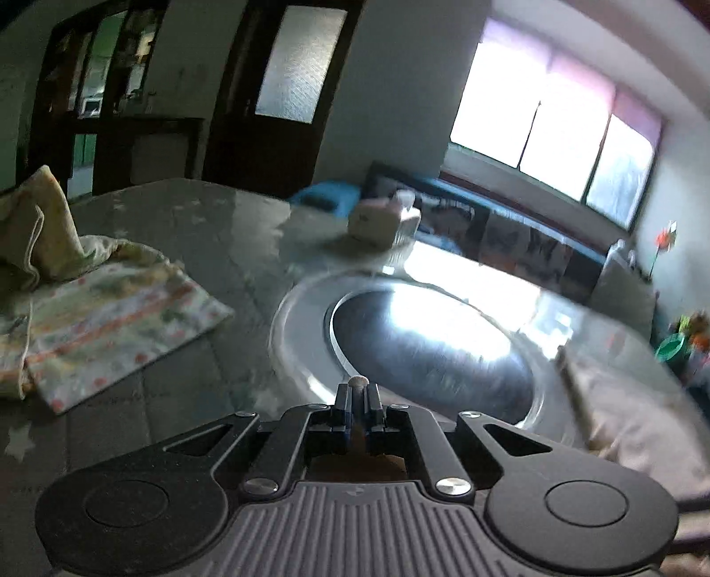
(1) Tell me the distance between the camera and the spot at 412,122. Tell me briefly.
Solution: I'd say 1.73 m.
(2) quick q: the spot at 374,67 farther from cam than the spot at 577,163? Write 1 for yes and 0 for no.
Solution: 0
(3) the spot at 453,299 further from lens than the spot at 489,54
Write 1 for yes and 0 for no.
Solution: 0
